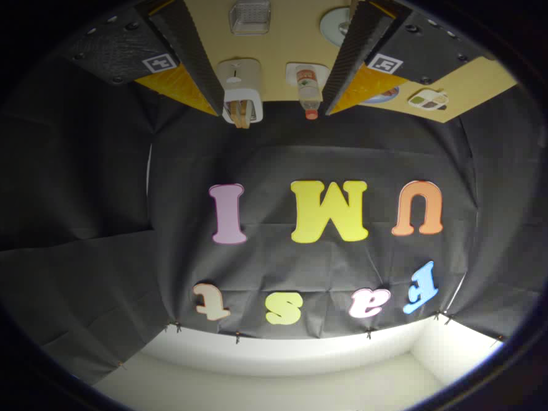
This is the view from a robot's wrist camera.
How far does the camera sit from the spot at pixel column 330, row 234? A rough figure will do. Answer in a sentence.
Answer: I'd estimate 33 in.
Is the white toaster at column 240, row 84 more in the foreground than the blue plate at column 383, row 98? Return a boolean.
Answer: True
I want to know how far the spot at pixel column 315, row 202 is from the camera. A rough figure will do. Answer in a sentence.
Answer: The spot at pixel column 315, row 202 sits about 33 in away.
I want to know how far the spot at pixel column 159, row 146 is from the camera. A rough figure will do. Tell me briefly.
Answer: 31 in, roughly.
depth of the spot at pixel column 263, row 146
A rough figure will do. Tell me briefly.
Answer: Roughly 33 in from the viewpoint.
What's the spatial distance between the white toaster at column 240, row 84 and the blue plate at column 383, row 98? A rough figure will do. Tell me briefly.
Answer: ~21 in
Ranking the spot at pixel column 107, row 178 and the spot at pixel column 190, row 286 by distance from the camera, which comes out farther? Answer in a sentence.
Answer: My answer is the spot at pixel column 190, row 286.
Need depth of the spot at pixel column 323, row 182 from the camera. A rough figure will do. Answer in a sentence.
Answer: I'd say 33 in.
